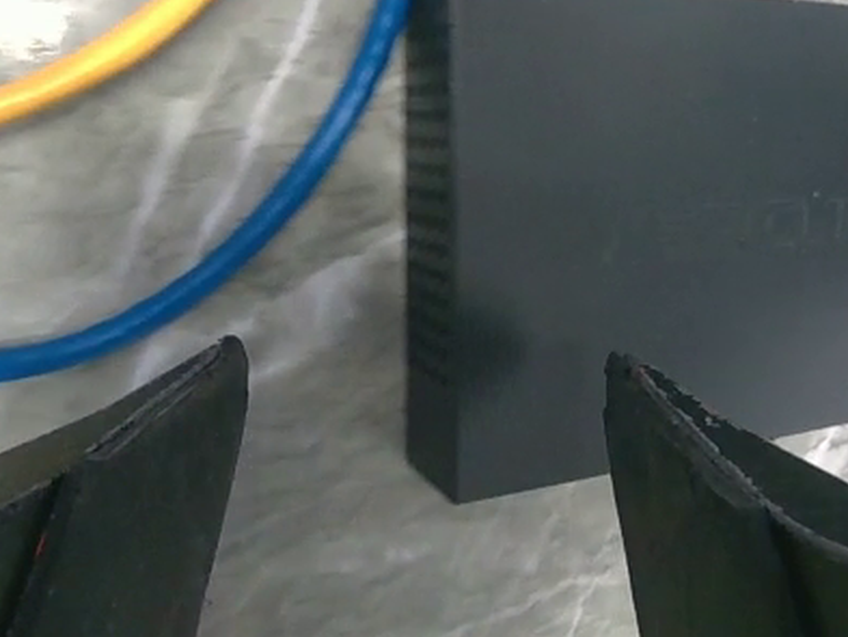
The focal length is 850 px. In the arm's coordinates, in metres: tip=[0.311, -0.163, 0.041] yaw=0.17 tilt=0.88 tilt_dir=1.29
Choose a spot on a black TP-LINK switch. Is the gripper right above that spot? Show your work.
Black TP-LINK switch: at (734, 191)
Where the gripper would land: (362, 337)
Offset right in the image ≈ 0.073 m
Offset up in the image ≈ 0.031 m
Image right, in the arm's axes = (cos(yaw), sin(yaw)) = (cos(0.17), sin(0.17)) = (0.986, 0.169)
Image up, in the arm's axes = (-sin(yaw), cos(yaw)) = (-0.169, 0.986)
Move = offset right · image right + offset up · image up = 0.073 · (0.986, 0.169) + 0.031 · (-0.169, 0.986) = (0.067, 0.043) m
Goal = tip + move = (0.311, -0.163) + (0.067, 0.043) = (0.378, -0.120) m
Length of the move = √(0.067² + 0.043²) = 0.080 m
Lined up (within 0.02 m)? 0.080 ≥ 0.02, so no
